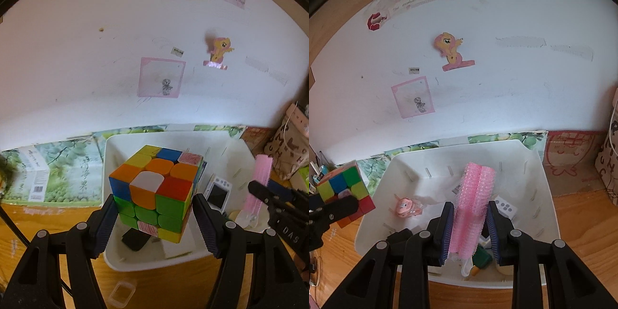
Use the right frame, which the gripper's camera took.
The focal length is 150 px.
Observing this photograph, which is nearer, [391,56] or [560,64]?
[560,64]

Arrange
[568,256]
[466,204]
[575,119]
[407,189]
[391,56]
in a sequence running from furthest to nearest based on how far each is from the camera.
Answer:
1. [407,189]
2. [575,119]
3. [391,56]
4. [466,204]
5. [568,256]

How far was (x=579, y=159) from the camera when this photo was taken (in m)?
0.279

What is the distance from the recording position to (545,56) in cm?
16.4

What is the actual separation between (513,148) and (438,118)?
6.06 inches

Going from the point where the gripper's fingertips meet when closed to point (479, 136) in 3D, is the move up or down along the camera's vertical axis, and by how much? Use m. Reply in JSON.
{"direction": "up", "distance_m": 0.082}

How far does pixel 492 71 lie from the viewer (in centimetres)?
20.0

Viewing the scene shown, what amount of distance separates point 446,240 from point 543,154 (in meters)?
0.281

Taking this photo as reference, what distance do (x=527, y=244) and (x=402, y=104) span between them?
27.9 cm

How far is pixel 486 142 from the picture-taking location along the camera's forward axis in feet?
0.920

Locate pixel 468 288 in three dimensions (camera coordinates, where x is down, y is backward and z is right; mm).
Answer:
(209, -160, 4)

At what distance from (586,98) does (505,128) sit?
18.1 centimetres

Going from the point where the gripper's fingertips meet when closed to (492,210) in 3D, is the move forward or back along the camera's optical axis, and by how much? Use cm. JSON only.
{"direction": "back", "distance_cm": 2.4}

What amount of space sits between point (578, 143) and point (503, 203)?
0.217 metres

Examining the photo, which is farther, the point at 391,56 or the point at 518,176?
the point at 518,176

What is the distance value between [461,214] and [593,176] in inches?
13.25

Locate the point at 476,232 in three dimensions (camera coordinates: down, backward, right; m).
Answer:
(0.064, -0.110, 0.011)

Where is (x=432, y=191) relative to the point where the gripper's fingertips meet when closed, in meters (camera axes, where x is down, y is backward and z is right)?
(0.038, -0.208, -0.080)

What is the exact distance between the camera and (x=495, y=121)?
256 millimetres

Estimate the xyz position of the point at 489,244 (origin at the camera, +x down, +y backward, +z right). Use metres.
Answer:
(0.142, -0.199, 0.041)

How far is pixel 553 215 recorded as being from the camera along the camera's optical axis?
0.482 ft

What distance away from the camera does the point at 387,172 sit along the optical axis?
0.294 metres

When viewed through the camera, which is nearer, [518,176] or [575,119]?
[575,119]

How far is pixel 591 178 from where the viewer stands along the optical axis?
24.3 centimetres

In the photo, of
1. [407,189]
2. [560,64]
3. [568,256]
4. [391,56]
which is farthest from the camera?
[407,189]

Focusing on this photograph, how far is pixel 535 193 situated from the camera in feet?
0.774

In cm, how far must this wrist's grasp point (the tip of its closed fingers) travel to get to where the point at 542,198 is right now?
13.6
